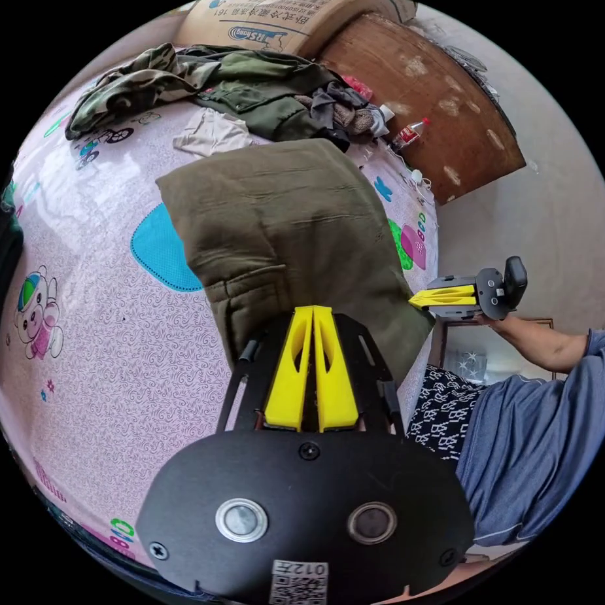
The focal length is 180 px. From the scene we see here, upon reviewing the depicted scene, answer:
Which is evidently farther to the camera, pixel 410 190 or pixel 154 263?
pixel 410 190

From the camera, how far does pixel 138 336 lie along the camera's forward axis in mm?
150

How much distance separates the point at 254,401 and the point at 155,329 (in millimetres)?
171

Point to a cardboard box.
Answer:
[281, 19]

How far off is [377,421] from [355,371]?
0.98 inches

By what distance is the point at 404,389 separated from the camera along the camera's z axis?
0.330 m

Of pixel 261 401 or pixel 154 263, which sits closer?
pixel 261 401

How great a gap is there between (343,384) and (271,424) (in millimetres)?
34

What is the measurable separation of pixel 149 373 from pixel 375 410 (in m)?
0.215

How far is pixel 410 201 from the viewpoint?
0.558 meters

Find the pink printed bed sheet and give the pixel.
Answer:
(119, 359)

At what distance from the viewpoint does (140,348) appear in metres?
0.148

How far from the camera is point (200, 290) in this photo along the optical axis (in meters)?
0.194

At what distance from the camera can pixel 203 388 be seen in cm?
17.3

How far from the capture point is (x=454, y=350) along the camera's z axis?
2.292 meters

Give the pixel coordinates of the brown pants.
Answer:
(281, 222)

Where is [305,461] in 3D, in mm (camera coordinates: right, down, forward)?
(1, 47, 42)

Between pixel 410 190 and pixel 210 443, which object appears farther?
pixel 410 190

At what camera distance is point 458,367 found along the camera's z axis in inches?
84.63

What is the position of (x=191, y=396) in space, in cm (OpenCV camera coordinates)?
(-12.3, 10.2, 16.5)
